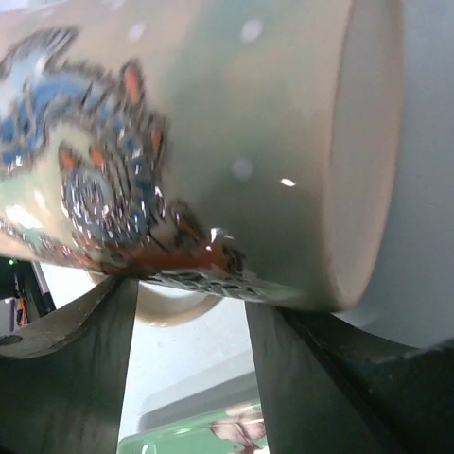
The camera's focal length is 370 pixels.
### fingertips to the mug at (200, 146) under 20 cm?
Yes.

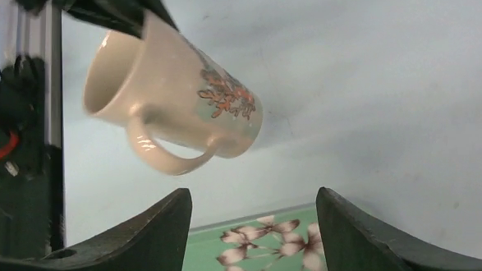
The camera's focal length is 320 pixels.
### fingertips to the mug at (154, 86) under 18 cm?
Yes.

